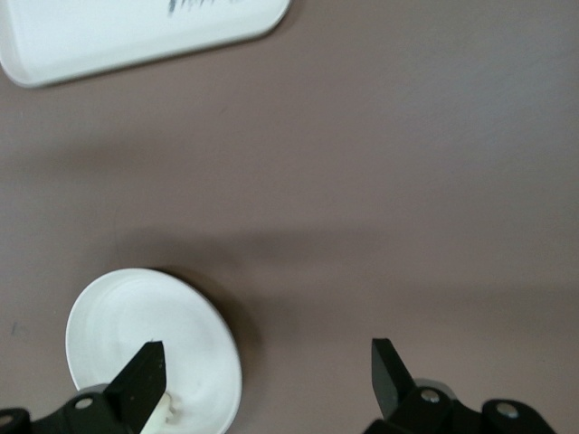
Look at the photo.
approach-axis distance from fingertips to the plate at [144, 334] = 0.19 m
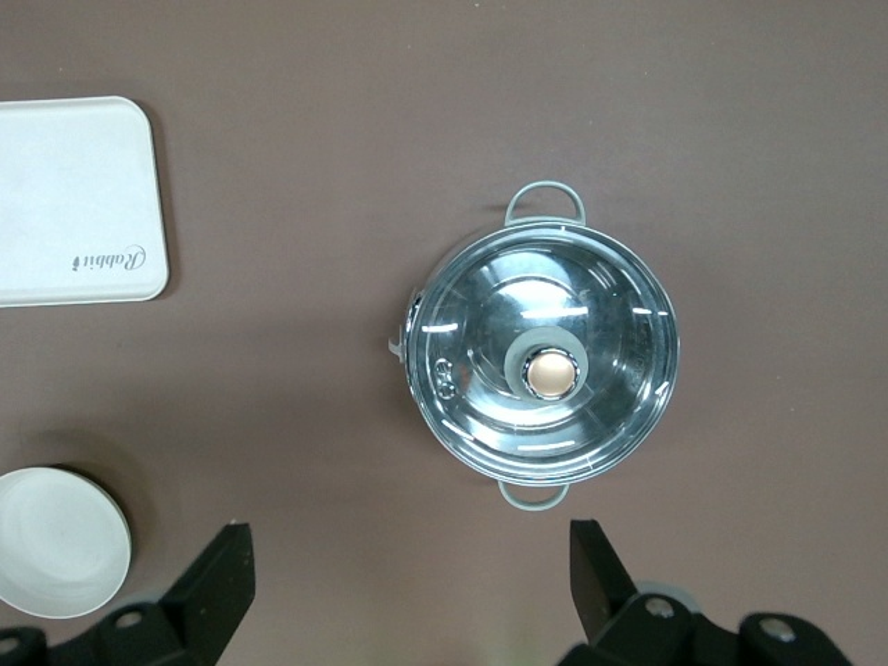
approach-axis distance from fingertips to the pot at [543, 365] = 0.27 m
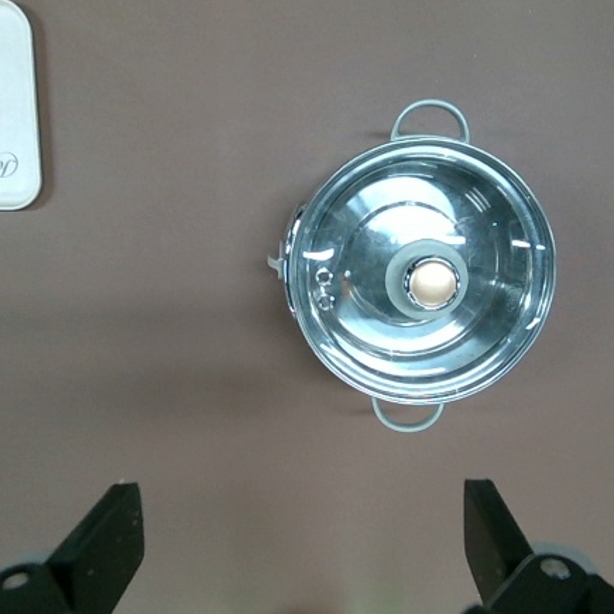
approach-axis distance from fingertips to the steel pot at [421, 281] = 0.28 m
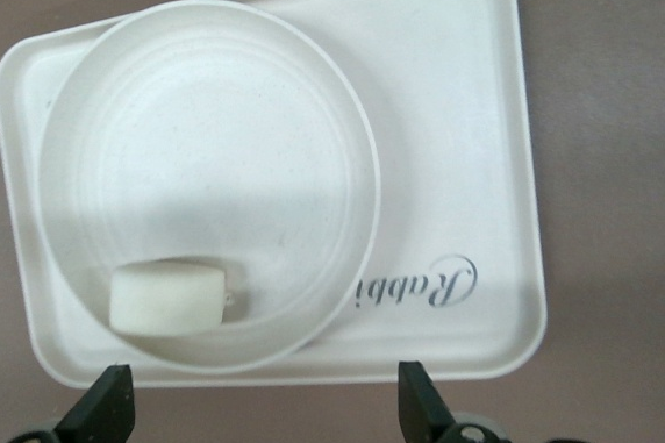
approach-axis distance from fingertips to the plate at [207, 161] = 0.11 m
